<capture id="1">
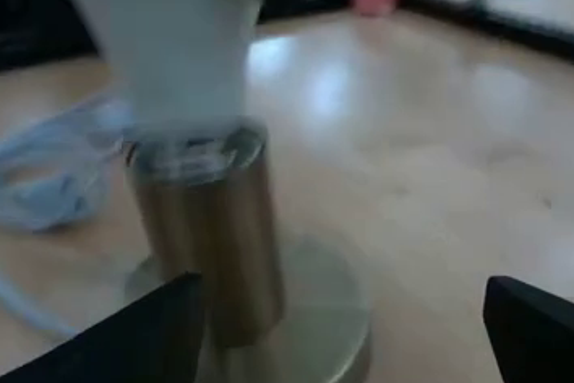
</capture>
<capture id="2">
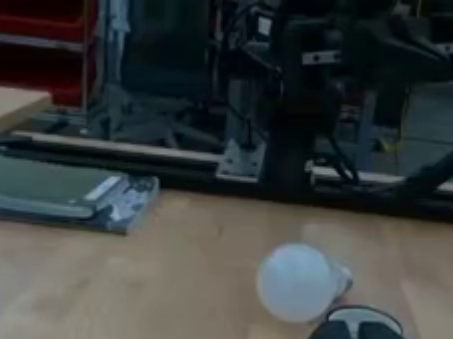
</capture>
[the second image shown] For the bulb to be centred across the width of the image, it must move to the left.
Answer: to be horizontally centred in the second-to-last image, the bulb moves right.
